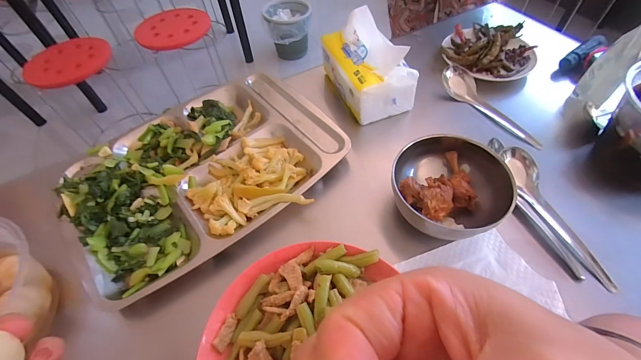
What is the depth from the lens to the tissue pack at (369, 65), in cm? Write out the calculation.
Edge pixels: (348, 15), (410, 110)
Actual size across the line of sight ≈ 16.9 cm
Size in pixels = √((410 - 348)² + (110 - 15)²) = 113 px
Focal length ≈ 300 px
Distance from the camera = focal length × actual size / size in pixels = 300 × 16.9 / 113 = 44.9 cm
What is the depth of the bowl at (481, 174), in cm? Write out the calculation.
Edge pixels: (392, 186), (517, 186)
Actual size across the line of sight ≈ 14.2 cm
Size in pixels = 517 - 392 = 125 px
Distance from the camera = focal length × actual size / size in pixels = 300 × 14.2 / 125 = 34.1 cm
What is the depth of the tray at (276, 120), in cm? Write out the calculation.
Edge pixels: (73, 257), (325, 112)
Actual size across the line of sight ≈ 38.0 cm
Size in pixels = √((325 - 73)² + (257 - 112)²) = 291 px
Distance from the camera = focal length × actual size / size in pixels = 300 × 38.0 / 291 = 39.2 cm
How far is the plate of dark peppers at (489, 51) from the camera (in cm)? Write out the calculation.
Edge pixels: (441, 48), (537, 47)
Actual size across the line of sight ≈ 16.1 cm
Size in pixels = √((537 - 441)² + (48 - 47)²) = 96 px
Distance from the camera = focal length × actual size / size in pixels = 300 × 16.1 / 96 = 50.3 cm
